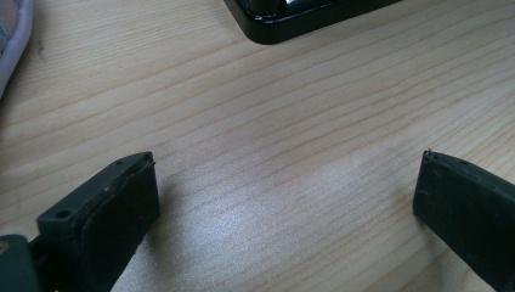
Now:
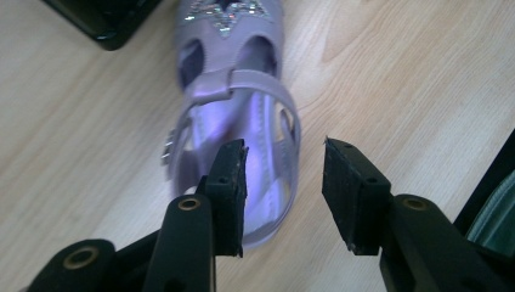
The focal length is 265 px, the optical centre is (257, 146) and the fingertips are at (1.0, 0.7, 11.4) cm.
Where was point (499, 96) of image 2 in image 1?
out of view
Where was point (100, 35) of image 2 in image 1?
[257, 15]
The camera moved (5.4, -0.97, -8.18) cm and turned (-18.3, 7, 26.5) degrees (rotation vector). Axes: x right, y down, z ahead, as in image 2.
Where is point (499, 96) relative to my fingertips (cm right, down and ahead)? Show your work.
Same point in image 1: out of view, so can't triangulate
Depth ~ 17.7 cm
Right of the camera ~ 16.4 cm
Down from the camera ~ -3.3 cm
From the fingertips = (right, down, depth) - fingertips = (16.4, -3.3, 17.7) - (1.0, 0.7, 11.4) = (15.4, -4.0, 6.3) cm
If I closed now, would that point be between the fingertips? no
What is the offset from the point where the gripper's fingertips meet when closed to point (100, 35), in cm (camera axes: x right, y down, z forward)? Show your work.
Same point in image 1: (257, 15)
Lens distortion: small
Corrected for the turn = (257, 15) rotated by (18.3, -7, -26.5) degrees = (123, -89)
Shift in y = -89 - 35 = -124 px
Pixels from centre = -89 - 146 = -235 px
Depth = (focal length * move down - pixels from centre * move ahead) / shift = (265 * (-0.97) - (-235) * (-8.18)) / (-124) = (-257.05 - 1922.3) / (-124) = -2179.35 / (-124) = 17.6 cm
Right of the camera ~ -10.6 cm
Down from the camera ~ -7.4 cm
From the fingertips = (right, down, depth) - fingertips = (-10.6, -7.4, 17.6) - (1.0, 0.7, 11.4) = (-11.6, -8.1, 6.2) cm
If I closed now, would that point be between the fingertips? no
